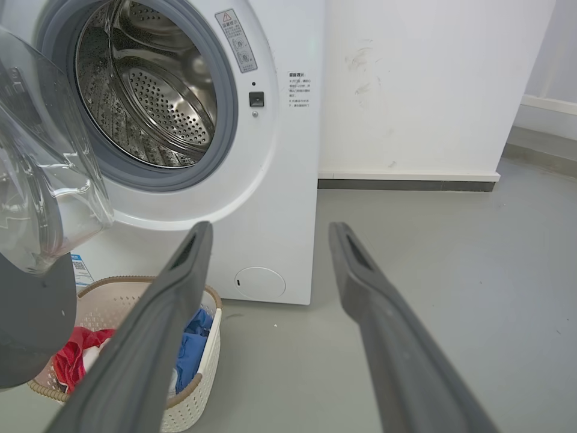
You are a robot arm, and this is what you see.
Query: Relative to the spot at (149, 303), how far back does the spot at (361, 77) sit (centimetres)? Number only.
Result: 88.2
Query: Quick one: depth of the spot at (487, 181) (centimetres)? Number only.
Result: 114.1
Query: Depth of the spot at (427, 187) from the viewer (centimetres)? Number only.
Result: 116.4
